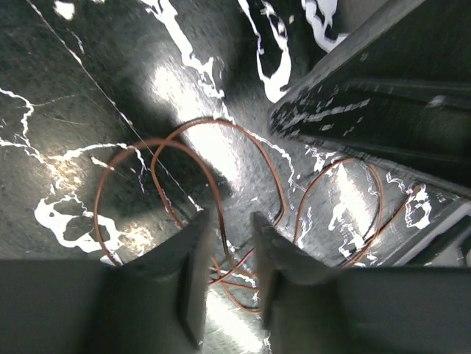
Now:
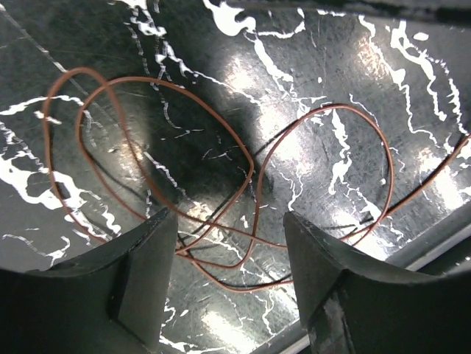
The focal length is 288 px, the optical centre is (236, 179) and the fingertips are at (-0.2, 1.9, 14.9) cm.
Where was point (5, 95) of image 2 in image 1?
[65, 140]
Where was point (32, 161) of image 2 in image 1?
[77, 205]
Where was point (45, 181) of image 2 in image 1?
[86, 224]
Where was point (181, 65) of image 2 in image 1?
[232, 123]
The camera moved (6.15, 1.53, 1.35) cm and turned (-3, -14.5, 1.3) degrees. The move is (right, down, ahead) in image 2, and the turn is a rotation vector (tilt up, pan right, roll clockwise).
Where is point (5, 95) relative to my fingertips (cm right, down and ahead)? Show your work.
In image 1: (65, 140)
Lens distortion: small
Without the rotation = (65, 140) rotated by (3, 14.5, -1.3) degrees = (151, 132)
Disparity in x = 151 - 5 = 146 px
Pixels from centre = 151 - 236 = -85 px
Depth = (focal length × move right - pixels from centre × move ahead) / disparity = (288 × 6.15 - (-85) × 1.35) / 146 = (1771.2 - (-114.75)) / 146 = 1885.95 / 146 = 12.9 cm
Right of the camera ≈ -10.5 cm
Down from the camera ≈ -3.8 cm
Offset = (right, down, depth) - fingertips = (-10.5, -3.8, 12.9) - (-0.2, 1.9, 14.9) = (-10.3, -5.7, -2.0) cm
Between the fingers? no
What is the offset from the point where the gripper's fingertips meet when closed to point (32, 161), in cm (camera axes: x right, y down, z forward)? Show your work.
In image 1: (77, 205)
Lens distortion: small
Without the rotation = (77, 205) rotated by (3, 14.5, -1.3) degrees = (163, 190)
Disparity in x = 163 - 32 = 131 px
Pixels from centre = 163 - 236 = -73 px
Depth = (focal length × move right - pixels from centre × move ahead) / disparity = (288 × 6.15 - (-73) × 1.35) / 131 = (1771.2 - (-98.55)) / 131 = 1869.75 / 131 = 14.3 cm
Right of the camera ≈ -10.3 cm
Down from the camera ≈ -0.9 cm
Offset = (right, down, depth) - fingertips = (-10.3, -0.9, 14.3) - (-0.2, 1.9, 14.9) = (-10.1, -2.8, -0.6) cm
Between the fingers? no
